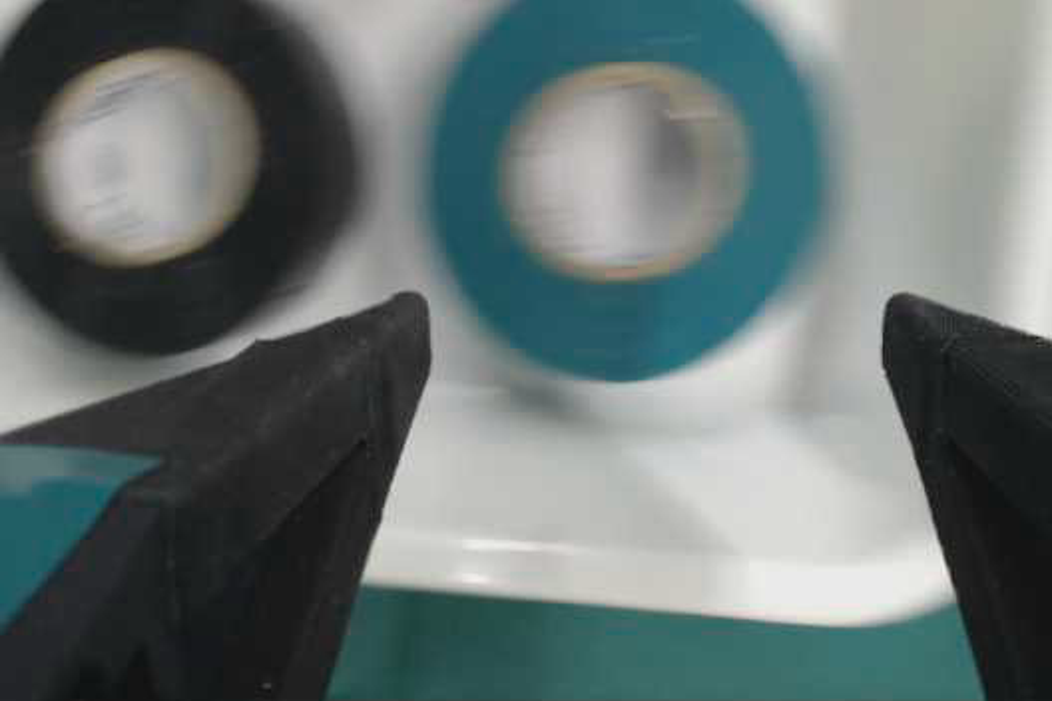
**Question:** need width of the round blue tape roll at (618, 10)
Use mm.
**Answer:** 68 millimeters

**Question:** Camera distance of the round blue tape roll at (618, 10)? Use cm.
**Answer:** Its depth is about 21 centimeters.

